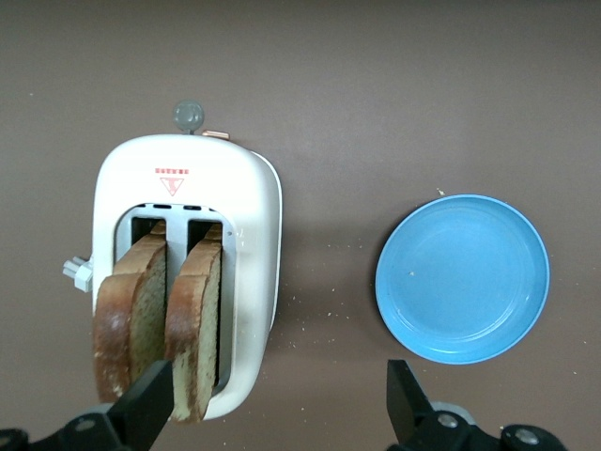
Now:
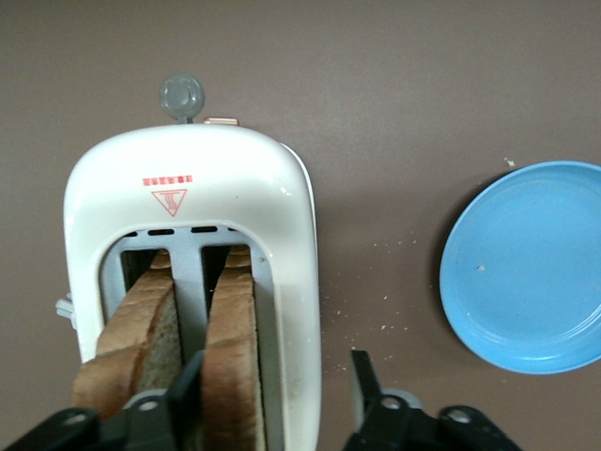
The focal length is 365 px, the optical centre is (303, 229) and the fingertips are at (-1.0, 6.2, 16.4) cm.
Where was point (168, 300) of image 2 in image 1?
[161, 253]
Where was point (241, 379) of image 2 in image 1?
[195, 295]
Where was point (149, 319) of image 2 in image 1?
[148, 259]
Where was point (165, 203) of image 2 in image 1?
[168, 186]
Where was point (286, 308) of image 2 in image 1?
[243, 270]
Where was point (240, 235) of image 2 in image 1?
[217, 214]
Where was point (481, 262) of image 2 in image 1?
[412, 269]
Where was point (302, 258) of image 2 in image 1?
[259, 237]
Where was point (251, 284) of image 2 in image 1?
[219, 249]
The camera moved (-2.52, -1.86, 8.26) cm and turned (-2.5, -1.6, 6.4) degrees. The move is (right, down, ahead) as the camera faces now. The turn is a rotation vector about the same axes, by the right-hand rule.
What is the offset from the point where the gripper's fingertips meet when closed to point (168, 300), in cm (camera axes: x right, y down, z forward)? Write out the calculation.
Match in image 1: (161, 253)
Lens distortion: small
Corrected for the turn = (161, 253) rotated by (2.5, 1.6, -6.4) degrees = (176, 252)
Shift in y = 252 − 300 = -48 px
Pixels from centre = 252 − 229 = 23 px
Depth = (focal length × move down − pixels from centre × move ahead) ÷ shift = (365 × (-1.86) − 23 × 8.26) ÷ (-48) = (-678.9 − 189.98) ÷ (-48) = -868.88 ÷ (-48) = 18.1 cm
Right of the camera = (x − centre x) × depth ÷ focal length = (168 − 303) × 18.1 ÷ 365 = -6.7 cm
Down from the camera = (y − centre y) × depth ÷ focal length = (300 − 229) × 18.1 ÷ 365 = 3.5 cm
Offset = (right, down, depth) − fingertips = (-6.7, 3.5, 18.1) − (-1.0, 6.2, 16.4) = (-5.7, -2.7, 1.7) cm
Between the fingers? no
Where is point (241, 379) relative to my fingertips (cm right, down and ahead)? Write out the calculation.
Match in image 1: (195, 295)
Lens distortion: small
Corrected for the turn = (195, 295) rotated by (2.5, 1.6, -6.4) degrees = (214, 289)
Shift in y = 289 − 379 = -90 px
Pixels from centre = 289 − 229 = 60 px
Depth = (focal length × move down − pixels from centre × move ahead) ÷ shift = (365 × (-1.86) − 60 × 8.26) ÷ (-90) = (-678.9 − 495.6) ÷ (-90) = -1174.5 ÷ (-90) = 13.1 cm
Right of the camera = (x − centre x) × depth ÷ focal length = (241 − 303) × 13.1 ÷ 365 = -2.2 cm
Down from the camera = (y − centre y) × depth ÷ focal length = (379 − 229) × 13.1 ÷ 365 = 5.4 cm
Offset = (right, down, depth) − fingertips = (-2.2, 5.4, 13.1) − (-1.0, 6.2, 16.4) = (-1.2, -0.8, -3.3) cm
Between the fingers? maybe
